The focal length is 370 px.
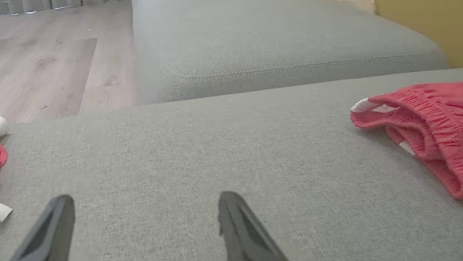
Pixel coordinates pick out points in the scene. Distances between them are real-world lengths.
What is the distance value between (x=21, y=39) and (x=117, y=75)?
125.2 centimetres

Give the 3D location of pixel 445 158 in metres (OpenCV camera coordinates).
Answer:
(0.146, 0.021, 0.290)

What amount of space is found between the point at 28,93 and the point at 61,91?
0.16m

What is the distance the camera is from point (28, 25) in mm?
2778

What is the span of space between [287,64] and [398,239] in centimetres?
49.0

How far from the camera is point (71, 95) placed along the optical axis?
1.48m

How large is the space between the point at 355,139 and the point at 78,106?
4.092 feet

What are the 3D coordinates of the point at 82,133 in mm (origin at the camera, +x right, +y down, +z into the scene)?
(-163, 1, 386)

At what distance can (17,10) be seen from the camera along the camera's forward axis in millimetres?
3351

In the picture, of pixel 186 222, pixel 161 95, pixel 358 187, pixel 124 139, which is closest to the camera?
pixel 186 222

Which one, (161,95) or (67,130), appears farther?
(161,95)

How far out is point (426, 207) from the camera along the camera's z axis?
27.9 cm

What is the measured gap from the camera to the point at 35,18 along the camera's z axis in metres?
3.06

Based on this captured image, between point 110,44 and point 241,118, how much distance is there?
1984 mm

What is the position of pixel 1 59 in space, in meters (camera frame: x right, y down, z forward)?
(-1.334, -0.436, 1.968)

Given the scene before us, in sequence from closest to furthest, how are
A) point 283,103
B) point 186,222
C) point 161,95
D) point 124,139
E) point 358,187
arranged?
point 186,222 → point 358,187 → point 124,139 → point 283,103 → point 161,95

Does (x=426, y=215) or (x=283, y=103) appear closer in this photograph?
(x=426, y=215)

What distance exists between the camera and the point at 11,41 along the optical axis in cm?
235.5

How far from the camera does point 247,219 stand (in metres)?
0.09

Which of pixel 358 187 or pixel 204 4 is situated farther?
pixel 204 4

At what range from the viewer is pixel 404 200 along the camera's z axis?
28.5cm

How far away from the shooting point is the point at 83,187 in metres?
0.29

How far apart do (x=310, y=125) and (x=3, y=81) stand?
5.744 feet
